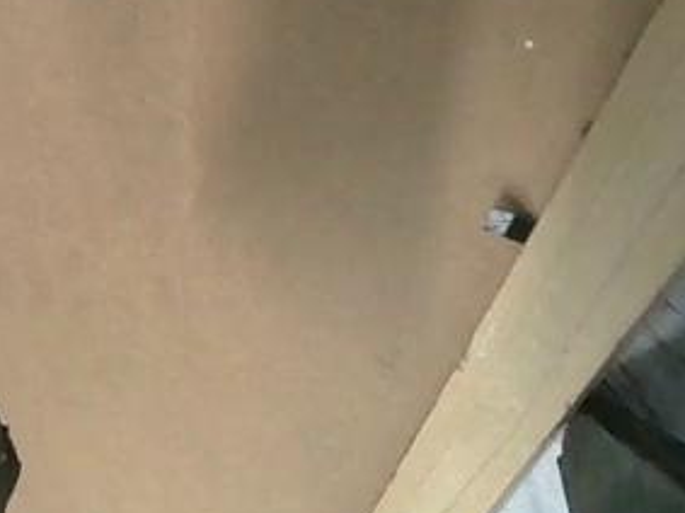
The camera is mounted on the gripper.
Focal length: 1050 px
(1) How distant is the surface at (560, 248) from the surface at (325, 410), in mm?
Solution: about 72 mm
(2) How far does the camera sit from the surface at (400, 349), in mm?
Solution: about 164 mm
(3) How do the surface at (337, 98) and the surface at (347, 414) compare, which is closer to the camera?
Solution: the surface at (337, 98)
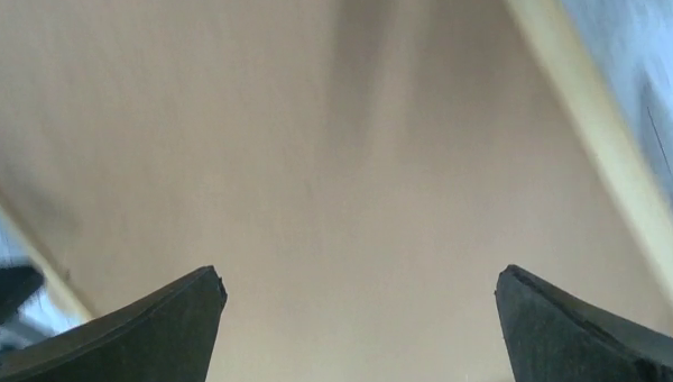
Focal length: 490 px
(4) How distant is the surface at (103, 78) from the surface at (267, 28), in mm?
Solution: about 122 mm
(5) How far does the camera sit from the surface at (155, 21), in mm?
Solution: about 270 mm
(6) How do the surface at (267, 28) and the surface at (103, 78) compare, which is closer to the camera?
Solution: the surface at (267, 28)
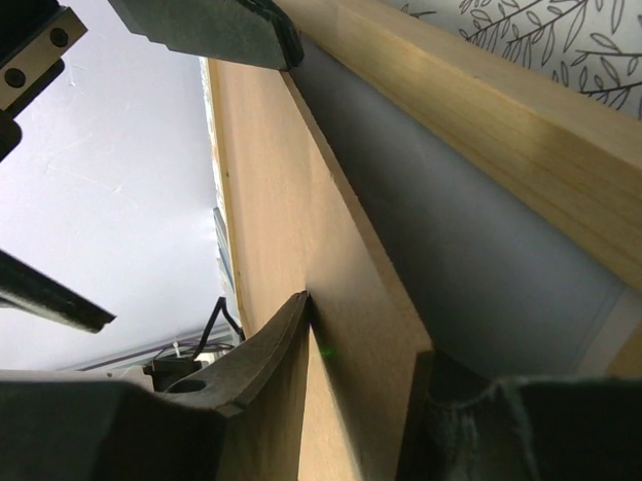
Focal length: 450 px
(7) How distant is the surface at (544, 67) from the surface at (369, 65), in mm?
Solution: about 53 mm
(8) How far does the camera sit from the surface at (36, 460), in mm?
Solution: about 30 mm
(9) How do the surface at (510, 352) and the surface at (393, 440) compare, which is closer to the camera?
Solution: the surface at (393, 440)
